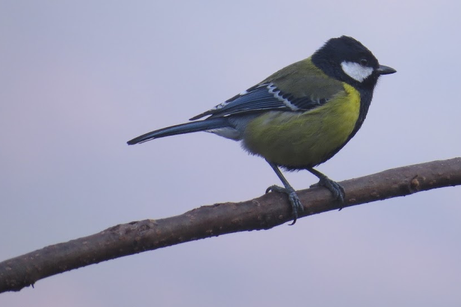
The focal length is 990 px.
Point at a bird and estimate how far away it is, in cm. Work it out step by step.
Pixel: (296, 114)
Edges: (126, 143), (395, 70)
Size in pixels = √((395 - 126)² + (143 - 70)²) = 279 px
True size ≈ 12.5 cm
Distance = focal length × true size / size in pixels = 990 × 12.5 / 279 = 44.4 cm
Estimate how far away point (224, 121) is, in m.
0.450
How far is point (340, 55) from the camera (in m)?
0.470
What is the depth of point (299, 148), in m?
0.432
